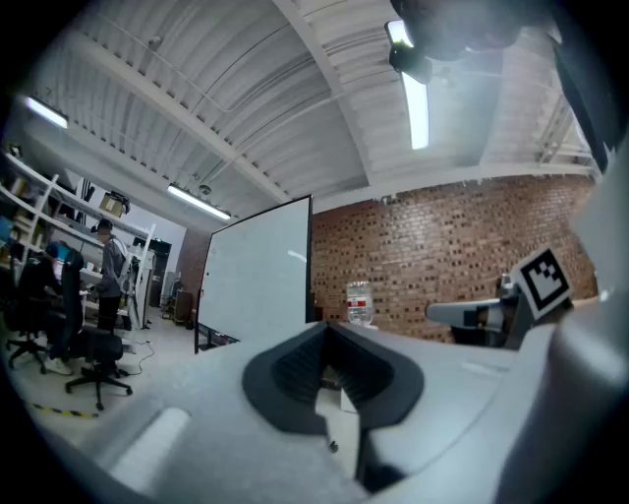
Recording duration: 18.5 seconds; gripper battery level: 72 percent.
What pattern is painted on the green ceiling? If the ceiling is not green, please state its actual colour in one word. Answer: White.
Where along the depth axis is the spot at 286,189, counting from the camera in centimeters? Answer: 210.6 centimetres
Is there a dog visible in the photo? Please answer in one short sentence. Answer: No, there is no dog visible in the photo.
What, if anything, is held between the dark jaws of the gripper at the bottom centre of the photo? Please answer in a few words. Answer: Nothing clearly visible.
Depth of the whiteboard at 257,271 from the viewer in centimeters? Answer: 76.4 centimetres
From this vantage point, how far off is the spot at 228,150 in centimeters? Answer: 130.8 centimetres
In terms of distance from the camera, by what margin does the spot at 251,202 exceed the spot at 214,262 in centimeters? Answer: 131.6 centimetres
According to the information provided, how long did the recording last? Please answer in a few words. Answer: 18.5 seconds.
